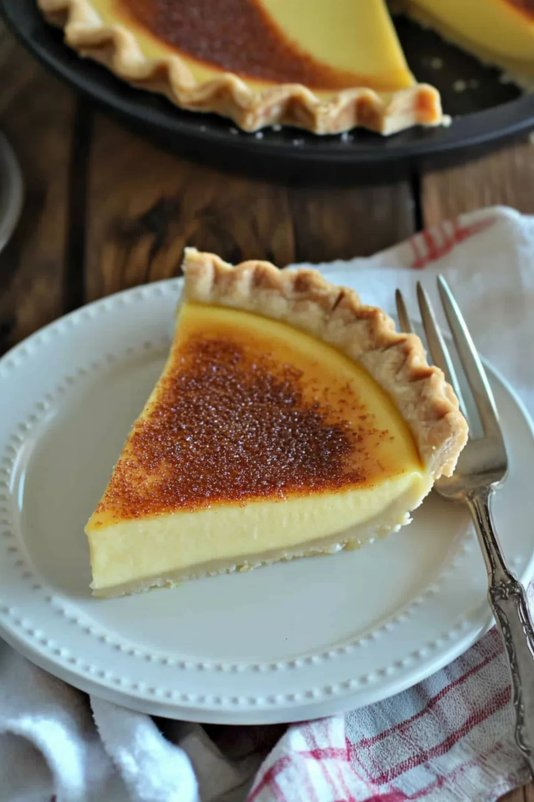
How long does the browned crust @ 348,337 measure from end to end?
10.0 centimeters
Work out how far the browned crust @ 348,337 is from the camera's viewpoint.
39.5 centimeters
